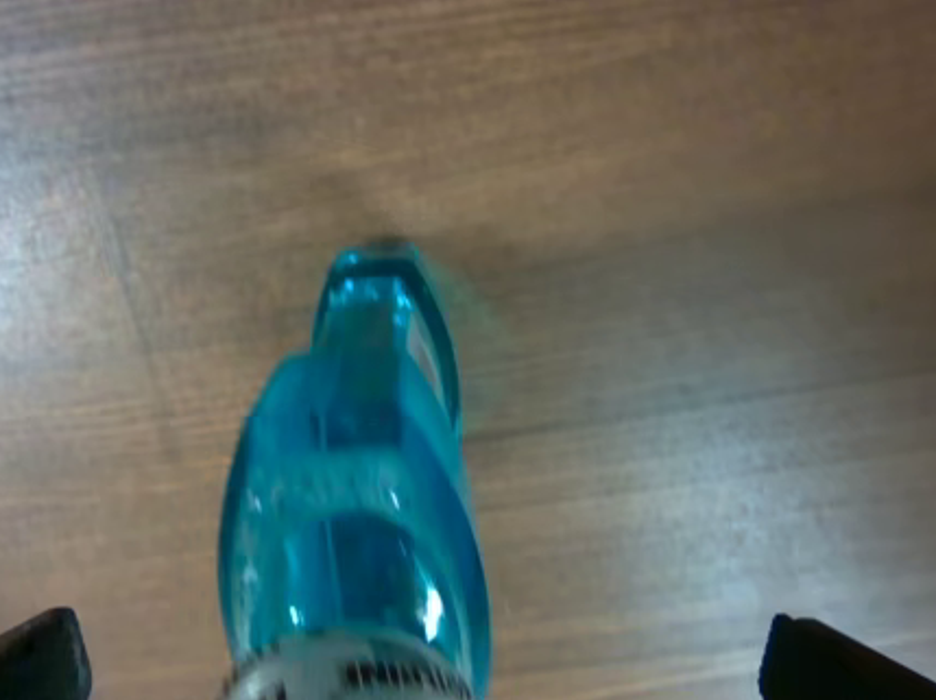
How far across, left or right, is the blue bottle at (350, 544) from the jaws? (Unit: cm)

From here, 1.1 centimetres to the left.

